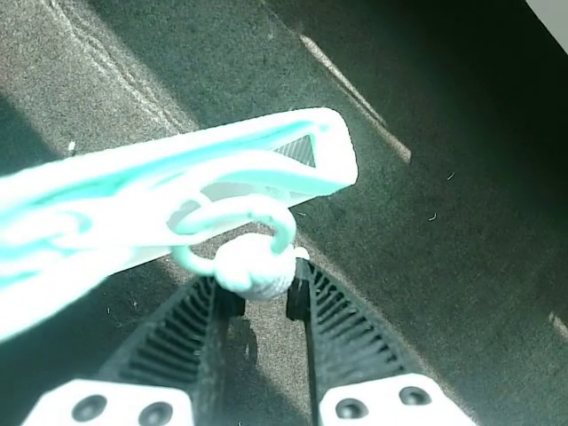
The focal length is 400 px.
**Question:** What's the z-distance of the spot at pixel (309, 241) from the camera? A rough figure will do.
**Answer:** Estimated at 31 cm.

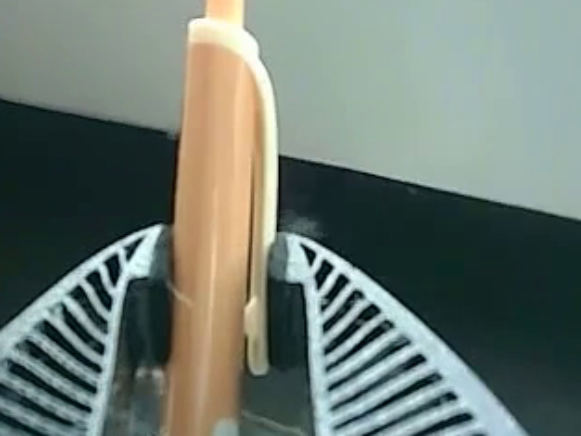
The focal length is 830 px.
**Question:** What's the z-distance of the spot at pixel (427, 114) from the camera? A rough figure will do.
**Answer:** Estimated at 53 cm.

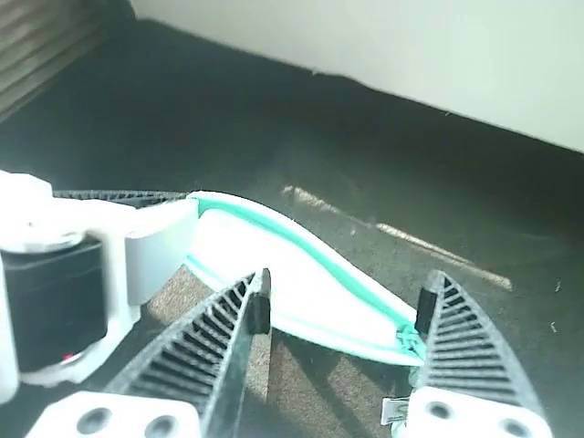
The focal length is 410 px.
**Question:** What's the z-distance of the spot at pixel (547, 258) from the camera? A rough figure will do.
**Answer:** Estimated at 37 cm.

